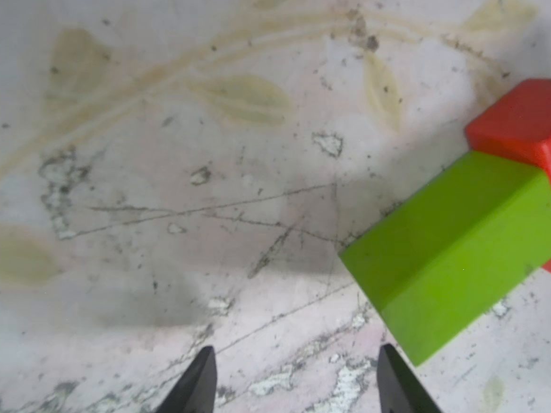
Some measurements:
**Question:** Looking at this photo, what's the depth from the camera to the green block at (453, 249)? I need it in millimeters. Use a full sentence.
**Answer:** The green block at (453, 249) appears at a camera distance of 88 mm.

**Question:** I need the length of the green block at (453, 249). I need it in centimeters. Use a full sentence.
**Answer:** Physically, the green block at (453, 249) is about 5.9 cm in length.

